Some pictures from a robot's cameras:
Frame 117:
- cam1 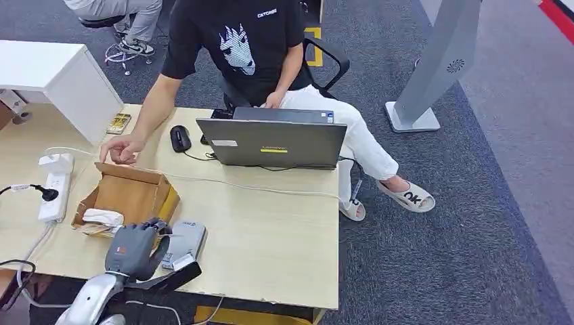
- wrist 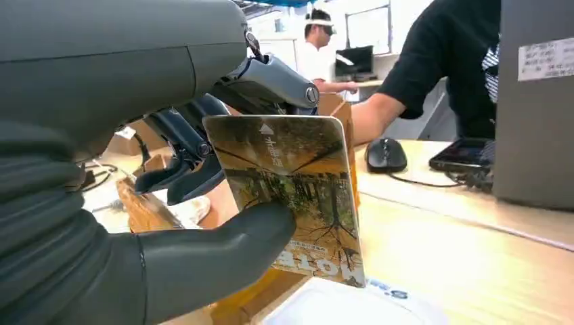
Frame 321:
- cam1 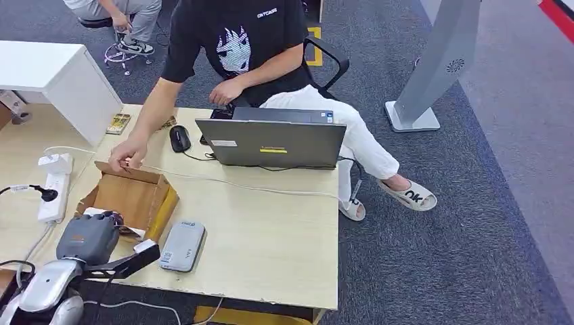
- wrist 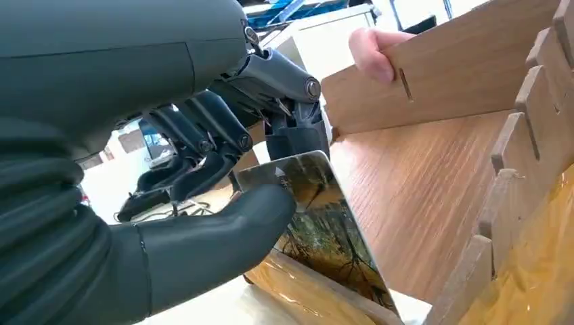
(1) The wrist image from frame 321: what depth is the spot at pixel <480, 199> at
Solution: Approx. 149 mm.
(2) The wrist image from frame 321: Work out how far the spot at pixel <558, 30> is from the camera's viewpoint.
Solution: Approx. 120 mm.
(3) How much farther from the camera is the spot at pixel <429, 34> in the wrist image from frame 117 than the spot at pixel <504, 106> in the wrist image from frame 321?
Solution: 343 mm.
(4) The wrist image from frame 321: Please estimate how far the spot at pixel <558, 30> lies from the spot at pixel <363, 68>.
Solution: Approx. 127 mm.
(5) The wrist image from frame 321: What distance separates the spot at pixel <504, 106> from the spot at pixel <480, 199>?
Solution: Approx. 72 mm.
